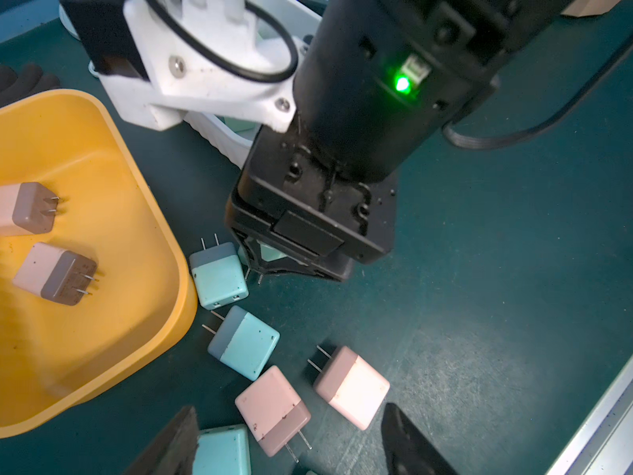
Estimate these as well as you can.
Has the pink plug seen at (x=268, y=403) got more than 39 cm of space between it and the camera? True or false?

false

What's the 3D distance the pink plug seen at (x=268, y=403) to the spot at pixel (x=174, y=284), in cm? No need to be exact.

about 13 cm

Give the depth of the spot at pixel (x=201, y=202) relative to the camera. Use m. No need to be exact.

about 0.26 m

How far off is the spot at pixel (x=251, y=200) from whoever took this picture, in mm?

about 101 mm

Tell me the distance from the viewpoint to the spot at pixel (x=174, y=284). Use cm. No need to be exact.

about 23 cm

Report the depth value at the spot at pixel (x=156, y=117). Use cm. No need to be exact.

about 10 cm

